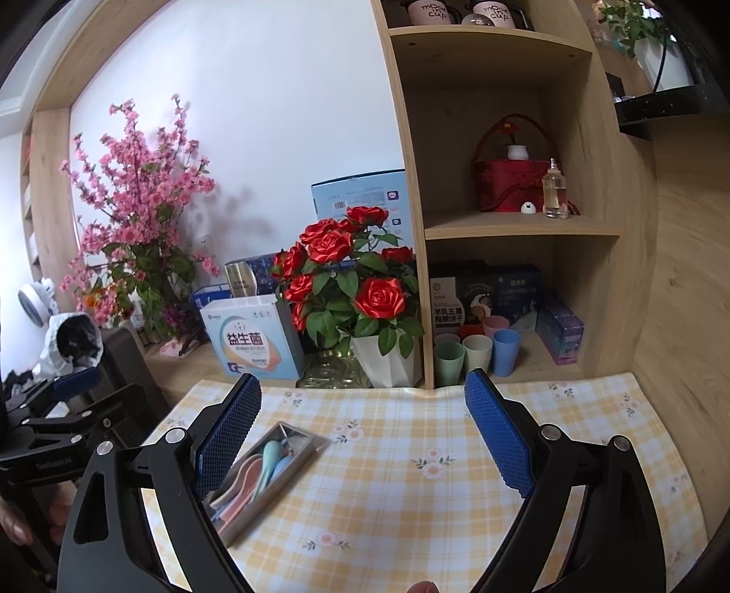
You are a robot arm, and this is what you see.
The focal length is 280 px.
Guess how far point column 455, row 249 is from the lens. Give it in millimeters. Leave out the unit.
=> 789
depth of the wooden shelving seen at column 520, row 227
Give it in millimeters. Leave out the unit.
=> 414
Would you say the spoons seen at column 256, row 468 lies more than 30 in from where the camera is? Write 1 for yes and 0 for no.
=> 0
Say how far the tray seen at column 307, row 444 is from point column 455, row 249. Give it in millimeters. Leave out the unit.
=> 648
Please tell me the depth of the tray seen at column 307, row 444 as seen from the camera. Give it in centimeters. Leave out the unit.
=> 45.9
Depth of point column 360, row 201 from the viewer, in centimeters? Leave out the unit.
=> 73.9
